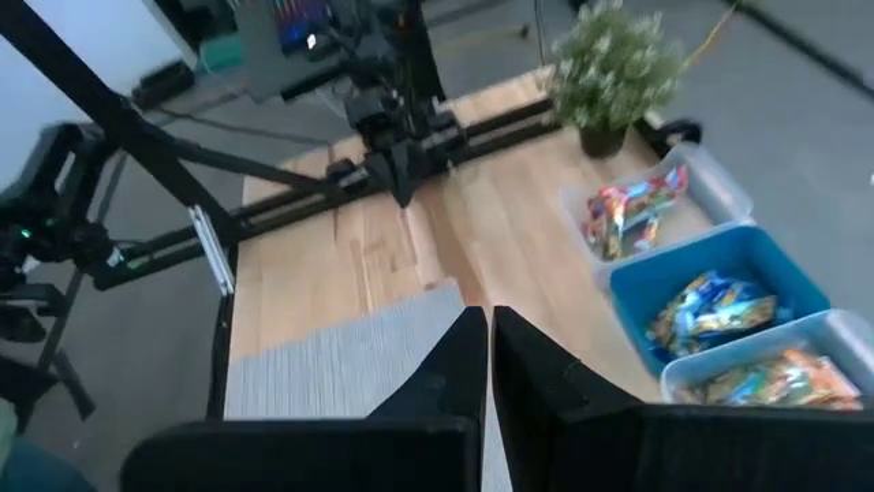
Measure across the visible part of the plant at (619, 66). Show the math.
True size ≈ 15.2 cm
Opposite edges: (560, 58), (676, 75)
Size in pixels = √((676 - 560)² + (75 - 58)²) = 117 px
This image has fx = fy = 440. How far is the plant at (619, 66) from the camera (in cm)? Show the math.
Depth = focal length · true size / size in pixels = 440 · 15.2 / 117 = 57.2 cm
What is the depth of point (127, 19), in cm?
297.9
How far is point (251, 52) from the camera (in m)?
1.133
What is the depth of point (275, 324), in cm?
68.6
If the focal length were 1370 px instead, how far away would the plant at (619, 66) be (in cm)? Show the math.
Depth = focal length · true size / size in pixels = 1370 · 15.2 / 117 = 178.0 cm
